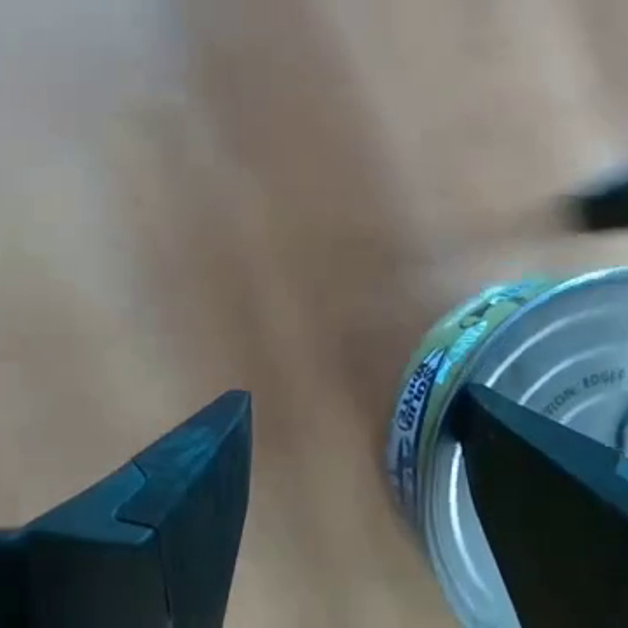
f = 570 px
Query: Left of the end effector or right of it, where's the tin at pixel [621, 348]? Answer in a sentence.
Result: It's right for the tin at pixel [621, 348].
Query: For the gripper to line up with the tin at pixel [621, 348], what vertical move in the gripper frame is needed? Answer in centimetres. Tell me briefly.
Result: 1.0 centimetres up relative to the gripper axis.
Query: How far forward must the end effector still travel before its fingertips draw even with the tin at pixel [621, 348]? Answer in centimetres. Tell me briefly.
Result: About 0.8 centimetres.
